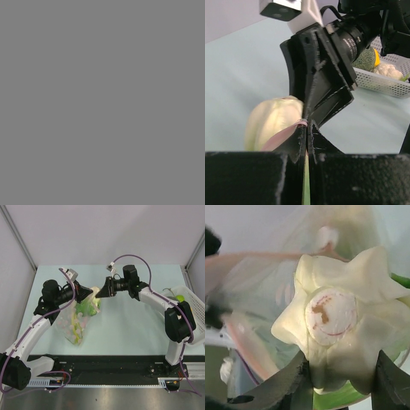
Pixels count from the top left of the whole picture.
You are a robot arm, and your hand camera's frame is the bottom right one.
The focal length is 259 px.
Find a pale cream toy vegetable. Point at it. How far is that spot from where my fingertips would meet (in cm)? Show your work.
Where the fingertips would meet: at (343, 350), depth ≈ 14.9 cm
Pale cream toy vegetable: at (343, 316), depth ≈ 11.6 cm
Ahead = object depth - fingertip depth = 11.6 - 14.9 = -3.3 cm
Right of the fingertips ≈ 0.0 cm
Down from the fingertips ≈ -1.9 cm
Straight-line distance = sqrt(ahead^2 + right^2 + down^2) = sqrt((-3.3)^2 + 0.0^2 + (-1.9)^2) = 3.8 cm
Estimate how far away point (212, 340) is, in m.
0.48
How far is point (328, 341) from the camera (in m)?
0.12
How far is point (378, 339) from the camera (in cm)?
12.4
